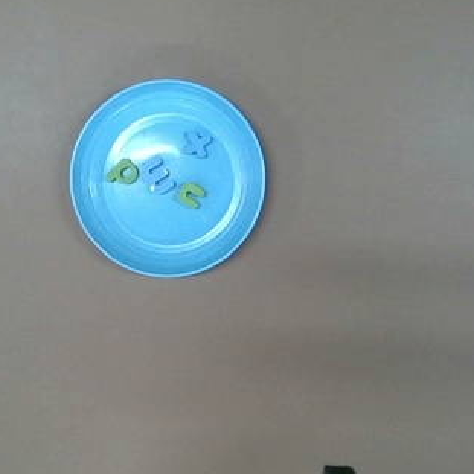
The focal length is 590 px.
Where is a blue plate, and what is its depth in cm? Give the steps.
Pixel: (168, 163)
Endpoints: (167, 80), (167, 276)
Apparent size = 276 − 80 = 196 px
Actual size ≈ 19.8 cm
Distance from the camera = focal length × actual size / apparent size = 590 × 19.8 / 196 = 59.6 cm
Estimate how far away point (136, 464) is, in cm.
67.2
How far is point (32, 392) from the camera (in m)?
0.662
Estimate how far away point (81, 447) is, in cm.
67.0
